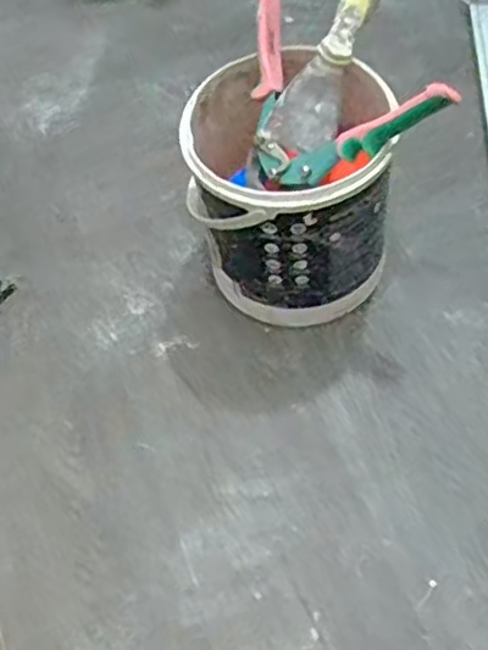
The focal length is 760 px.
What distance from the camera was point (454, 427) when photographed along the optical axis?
664 millimetres

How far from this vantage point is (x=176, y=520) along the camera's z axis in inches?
25.52

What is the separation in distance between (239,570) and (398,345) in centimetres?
24.6

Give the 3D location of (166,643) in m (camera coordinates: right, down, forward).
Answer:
(-0.058, 0.241, 0.601)

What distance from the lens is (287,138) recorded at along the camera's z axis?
2.100 feet

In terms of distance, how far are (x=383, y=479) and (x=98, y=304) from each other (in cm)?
32.5

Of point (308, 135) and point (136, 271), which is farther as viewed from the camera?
point (136, 271)

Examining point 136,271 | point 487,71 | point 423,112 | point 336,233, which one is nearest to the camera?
point 423,112

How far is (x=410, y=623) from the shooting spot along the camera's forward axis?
0.59 m

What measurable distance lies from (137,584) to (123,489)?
0.265ft

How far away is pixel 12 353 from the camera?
2.443 feet

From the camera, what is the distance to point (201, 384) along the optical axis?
71.4 cm

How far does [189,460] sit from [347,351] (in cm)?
17.5

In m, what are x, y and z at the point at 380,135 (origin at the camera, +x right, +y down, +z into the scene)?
(0.105, -0.147, 0.578)

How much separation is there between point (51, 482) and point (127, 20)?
0.61 m

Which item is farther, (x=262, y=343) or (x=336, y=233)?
(x=262, y=343)

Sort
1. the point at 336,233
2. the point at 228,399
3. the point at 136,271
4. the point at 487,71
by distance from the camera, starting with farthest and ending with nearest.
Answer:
the point at 487,71
the point at 136,271
the point at 228,399
the point at 336,233

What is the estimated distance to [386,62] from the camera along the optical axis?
90.3 cm

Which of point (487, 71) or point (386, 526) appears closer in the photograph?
point (386, 526)

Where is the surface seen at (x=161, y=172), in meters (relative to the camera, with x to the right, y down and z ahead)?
(-0.091, -0.171, 0.856)

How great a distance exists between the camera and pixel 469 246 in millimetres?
756

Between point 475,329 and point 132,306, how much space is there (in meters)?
0.34

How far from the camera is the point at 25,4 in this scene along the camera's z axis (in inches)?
41.15
